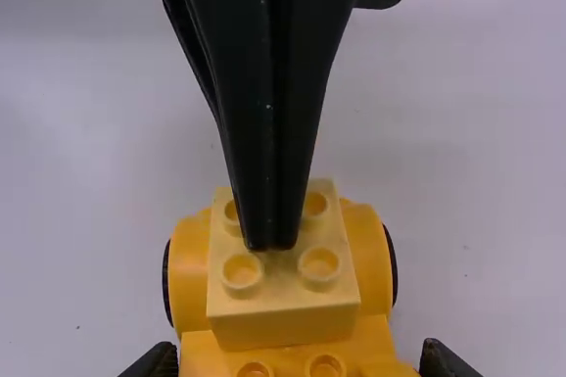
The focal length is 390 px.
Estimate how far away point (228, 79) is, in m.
0.06
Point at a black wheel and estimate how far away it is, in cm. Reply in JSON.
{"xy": [389, 240], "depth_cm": 10.2}
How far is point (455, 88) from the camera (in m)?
0.19
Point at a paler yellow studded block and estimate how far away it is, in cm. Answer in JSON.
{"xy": [291, 297], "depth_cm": 7.5}
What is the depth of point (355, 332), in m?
0.09
